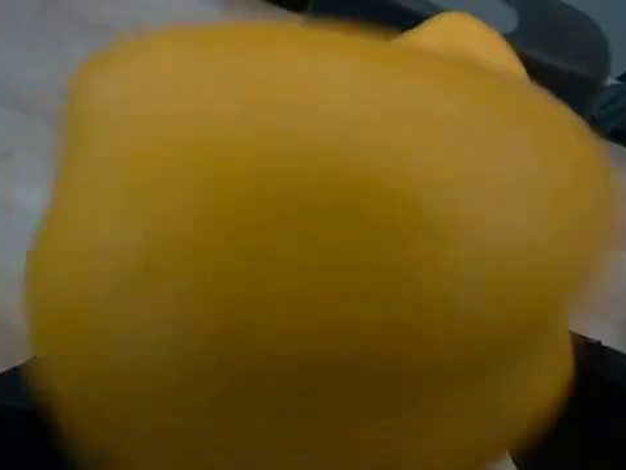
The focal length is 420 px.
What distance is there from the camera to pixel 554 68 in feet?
0.69

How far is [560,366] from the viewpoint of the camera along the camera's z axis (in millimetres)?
74

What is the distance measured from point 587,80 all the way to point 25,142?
30.7cm

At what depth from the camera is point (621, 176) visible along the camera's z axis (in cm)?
27.8

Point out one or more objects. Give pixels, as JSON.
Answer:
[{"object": "yellow pepper", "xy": [314, 235]}]

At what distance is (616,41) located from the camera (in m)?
0.28

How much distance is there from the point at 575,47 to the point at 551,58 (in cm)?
1.0

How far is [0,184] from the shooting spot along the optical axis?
0.800ft

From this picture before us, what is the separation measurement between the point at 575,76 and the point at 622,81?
0.09m

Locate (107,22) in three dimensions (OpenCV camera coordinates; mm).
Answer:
(-133, -137, 263)

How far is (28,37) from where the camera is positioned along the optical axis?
25.8 centimetres

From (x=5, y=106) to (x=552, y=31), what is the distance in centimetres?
30.7

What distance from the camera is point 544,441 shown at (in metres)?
0.08

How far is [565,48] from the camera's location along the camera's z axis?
20.6 centimetres

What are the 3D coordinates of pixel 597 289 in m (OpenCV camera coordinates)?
(0.170, 0.033, 0.266)
